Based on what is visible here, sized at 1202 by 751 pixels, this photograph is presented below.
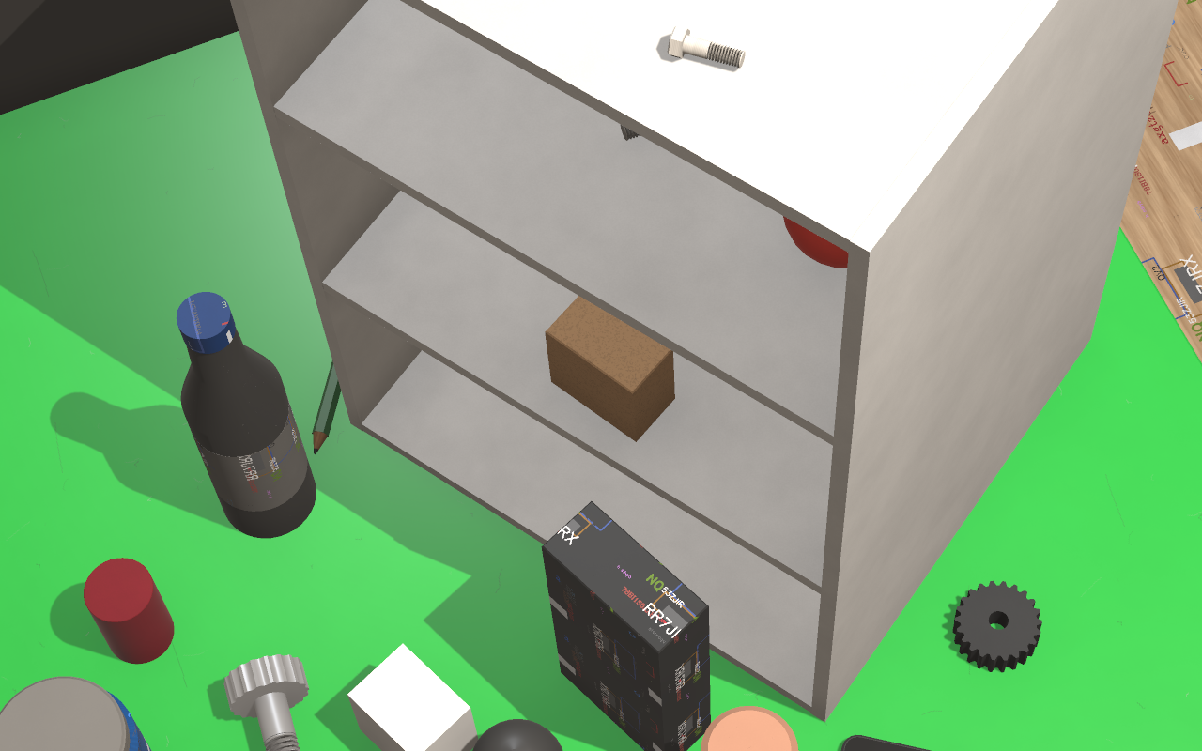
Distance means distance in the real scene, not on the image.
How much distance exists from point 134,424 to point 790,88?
69.2 centimetres

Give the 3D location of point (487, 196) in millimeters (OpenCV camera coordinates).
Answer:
(-57, -89, 1284)

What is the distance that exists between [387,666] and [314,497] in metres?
0.16

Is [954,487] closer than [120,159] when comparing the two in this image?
Yes

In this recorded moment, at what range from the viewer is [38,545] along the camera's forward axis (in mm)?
1612

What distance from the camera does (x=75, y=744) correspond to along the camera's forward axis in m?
1.42

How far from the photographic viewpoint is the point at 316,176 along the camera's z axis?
4.588ft

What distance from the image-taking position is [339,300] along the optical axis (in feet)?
4.94

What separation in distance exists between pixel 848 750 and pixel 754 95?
551 millimetres

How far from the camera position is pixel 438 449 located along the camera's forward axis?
5.317ft

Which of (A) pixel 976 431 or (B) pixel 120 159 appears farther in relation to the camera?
(B) pixel 120 159

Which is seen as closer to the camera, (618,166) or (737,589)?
(618,166)

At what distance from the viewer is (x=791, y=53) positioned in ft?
3.61

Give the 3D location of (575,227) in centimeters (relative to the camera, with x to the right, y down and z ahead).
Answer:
(-1.3, -7.3, 127.4)

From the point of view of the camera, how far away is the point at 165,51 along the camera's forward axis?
1.78 meters

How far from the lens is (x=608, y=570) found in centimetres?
138.4

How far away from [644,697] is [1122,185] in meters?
0.40
